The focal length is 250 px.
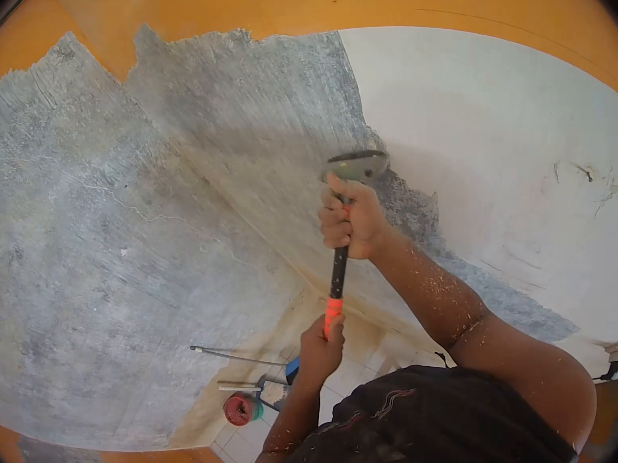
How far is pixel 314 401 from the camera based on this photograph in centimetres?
33.7

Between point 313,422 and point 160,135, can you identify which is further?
point 160,135

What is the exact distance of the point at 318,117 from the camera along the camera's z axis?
0.985 ft

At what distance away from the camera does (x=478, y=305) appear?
27.7cm

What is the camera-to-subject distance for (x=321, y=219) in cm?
33.0

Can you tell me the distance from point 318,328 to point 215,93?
43.8cm

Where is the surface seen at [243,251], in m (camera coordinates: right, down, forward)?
(-0.334, 0.100, 1.221)

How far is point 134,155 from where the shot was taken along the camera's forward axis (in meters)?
0.647

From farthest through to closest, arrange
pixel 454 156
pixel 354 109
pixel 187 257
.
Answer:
1. pixel 454 156
2. pixel 187 257
3. pixel 354 109

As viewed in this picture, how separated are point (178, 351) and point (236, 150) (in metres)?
1.149

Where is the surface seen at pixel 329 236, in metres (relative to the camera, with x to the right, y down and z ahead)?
(0.027, 0.007, 0.329)

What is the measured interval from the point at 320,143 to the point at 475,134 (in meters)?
3.004

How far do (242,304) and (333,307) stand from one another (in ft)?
3.796

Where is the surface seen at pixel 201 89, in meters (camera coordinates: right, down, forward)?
(-0.201, -0.270, 0.373)

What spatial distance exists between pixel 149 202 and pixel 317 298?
5.302ft

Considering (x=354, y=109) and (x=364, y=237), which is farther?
(x=364, y=237)

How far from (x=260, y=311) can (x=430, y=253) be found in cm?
131.7

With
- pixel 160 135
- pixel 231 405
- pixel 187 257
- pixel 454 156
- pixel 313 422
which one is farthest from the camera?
pixel 454 156

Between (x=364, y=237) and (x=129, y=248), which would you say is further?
(x=129, y=248)

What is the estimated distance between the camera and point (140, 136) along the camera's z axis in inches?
25.05

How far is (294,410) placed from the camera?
319 mm

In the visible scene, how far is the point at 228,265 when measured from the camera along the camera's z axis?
118.3 centimetres

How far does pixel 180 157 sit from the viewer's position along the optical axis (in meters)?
0.793
